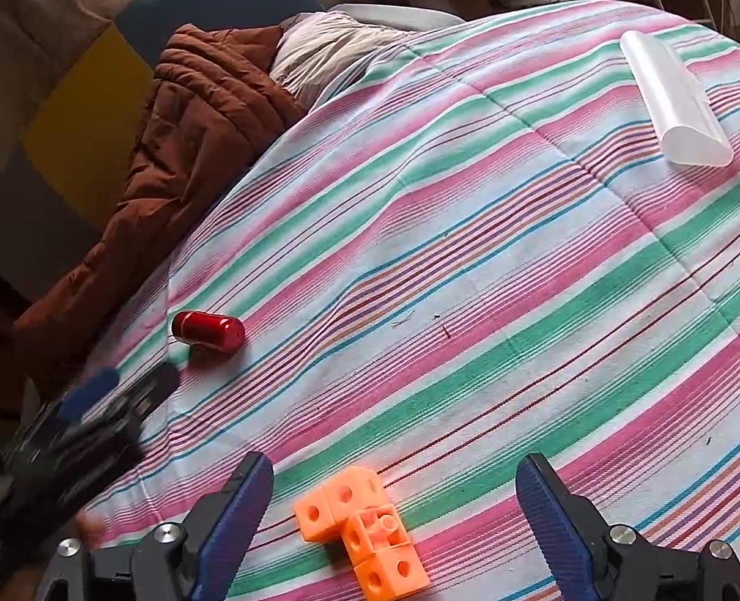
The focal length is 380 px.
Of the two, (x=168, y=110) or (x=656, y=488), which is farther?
(x=168, y=110)

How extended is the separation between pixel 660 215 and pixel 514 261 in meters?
0.089

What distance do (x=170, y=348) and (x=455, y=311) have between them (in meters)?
0.234

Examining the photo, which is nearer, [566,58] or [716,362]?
[716,362]

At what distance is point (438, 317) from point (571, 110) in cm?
18.2

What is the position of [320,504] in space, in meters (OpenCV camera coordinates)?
(-0.023, 0.088, 0.145)

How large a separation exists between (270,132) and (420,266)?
265 mm

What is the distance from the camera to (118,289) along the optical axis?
350 millimetres

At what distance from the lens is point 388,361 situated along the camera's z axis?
0.188 metres

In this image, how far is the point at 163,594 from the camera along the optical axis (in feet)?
0.152

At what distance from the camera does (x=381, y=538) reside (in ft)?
0.413

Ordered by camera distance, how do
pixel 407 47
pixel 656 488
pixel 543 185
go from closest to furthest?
pixel 656 488
pixel 543 185
pixel 407 47

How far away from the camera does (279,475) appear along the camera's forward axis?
183mm

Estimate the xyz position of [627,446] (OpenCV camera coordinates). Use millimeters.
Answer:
(102, 54, 115)

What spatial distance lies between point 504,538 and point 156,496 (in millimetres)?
241

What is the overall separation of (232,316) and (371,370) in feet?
0.425

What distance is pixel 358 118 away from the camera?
1.035 ft

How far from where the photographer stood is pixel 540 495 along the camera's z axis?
3.33 inches

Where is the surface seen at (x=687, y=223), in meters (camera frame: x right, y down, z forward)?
(0.164, -0.048, 0.143)

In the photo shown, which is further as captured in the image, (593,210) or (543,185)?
(543,185)

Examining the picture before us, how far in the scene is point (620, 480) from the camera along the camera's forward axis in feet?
0.359

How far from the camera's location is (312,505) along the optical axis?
0.147 m

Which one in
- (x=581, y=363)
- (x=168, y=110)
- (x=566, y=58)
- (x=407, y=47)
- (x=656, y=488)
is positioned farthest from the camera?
(x=168, y=110)
